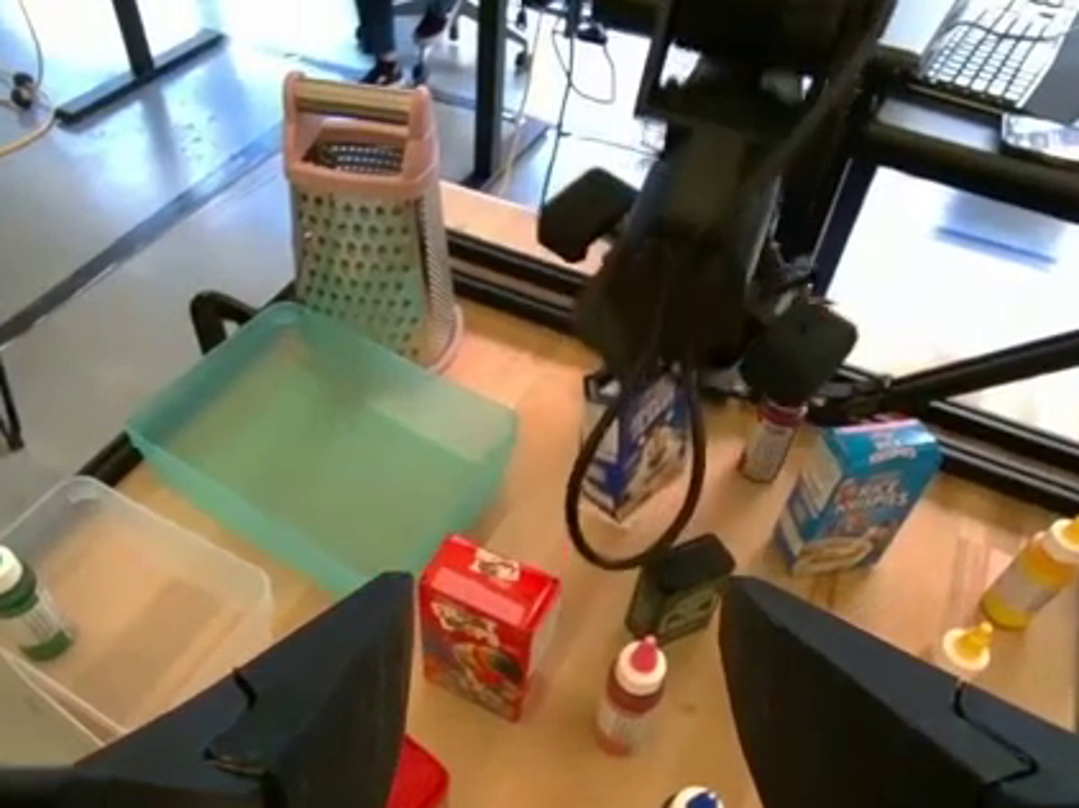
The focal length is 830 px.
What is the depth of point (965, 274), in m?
2.255
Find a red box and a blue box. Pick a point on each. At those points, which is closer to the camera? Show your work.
Red box: pixel (489, 599), depth ≈ 46.7 cm
Blue box: pixel (875, 461), depth ≈ 54.3 cm
Comparison: 46.7 < 54.3
Closer: red box
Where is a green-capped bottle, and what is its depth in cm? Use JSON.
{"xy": [1, 576], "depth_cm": 49.9}
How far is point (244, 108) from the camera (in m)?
2.865
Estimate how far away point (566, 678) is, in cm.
57.1
